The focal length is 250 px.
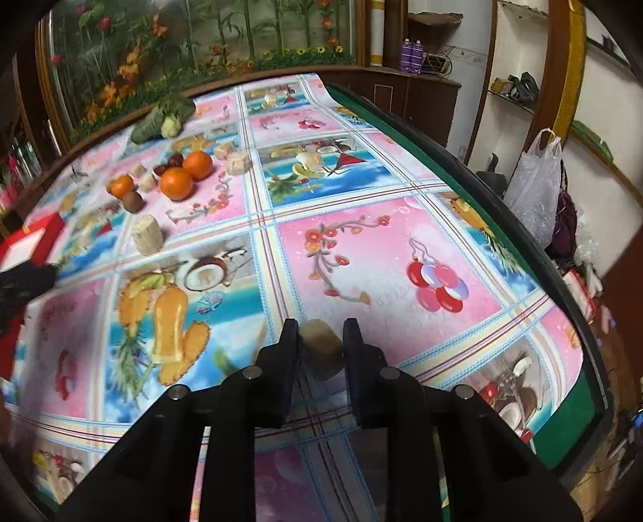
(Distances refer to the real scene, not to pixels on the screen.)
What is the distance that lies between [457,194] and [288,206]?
0.158m

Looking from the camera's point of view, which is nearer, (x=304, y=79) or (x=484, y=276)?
(x=484, y=276)

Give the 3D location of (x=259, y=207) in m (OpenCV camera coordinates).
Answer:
(-0.048, -0.047, 0.194)

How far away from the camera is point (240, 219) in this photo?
0.186 metres

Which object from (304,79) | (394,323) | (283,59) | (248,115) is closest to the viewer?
(394,323)

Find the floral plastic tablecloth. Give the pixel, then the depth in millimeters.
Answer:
(361, 256), 158 millimeters

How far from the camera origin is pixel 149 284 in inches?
5.85

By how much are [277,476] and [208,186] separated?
241 mm

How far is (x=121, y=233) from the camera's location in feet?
0.611

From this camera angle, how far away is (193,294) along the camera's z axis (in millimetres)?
143

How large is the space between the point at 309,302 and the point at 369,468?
3.67 inches

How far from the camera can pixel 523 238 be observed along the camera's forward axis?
0.505 feet

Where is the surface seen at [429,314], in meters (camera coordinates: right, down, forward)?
(0.062, 0.028, 0.126)

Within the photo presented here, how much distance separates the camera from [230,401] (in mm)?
61

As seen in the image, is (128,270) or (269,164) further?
(269,164)

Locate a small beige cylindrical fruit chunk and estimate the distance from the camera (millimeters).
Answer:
(321, 350), 100 millimeters

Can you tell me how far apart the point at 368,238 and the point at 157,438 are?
6.34 inches

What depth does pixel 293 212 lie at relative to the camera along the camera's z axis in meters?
0.189

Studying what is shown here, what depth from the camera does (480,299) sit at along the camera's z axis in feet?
0.422
